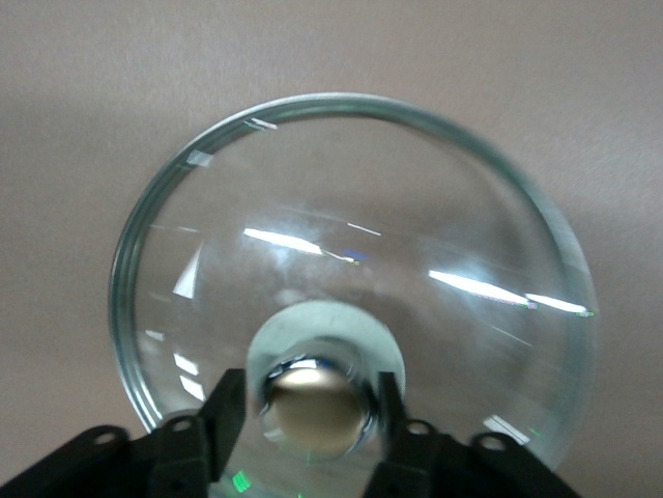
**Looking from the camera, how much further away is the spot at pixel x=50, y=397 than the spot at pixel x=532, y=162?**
about 4.3 cm

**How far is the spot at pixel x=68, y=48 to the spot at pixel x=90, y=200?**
about 7.4 cm

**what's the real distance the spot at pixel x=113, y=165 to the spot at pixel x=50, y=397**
about 14.5 cm

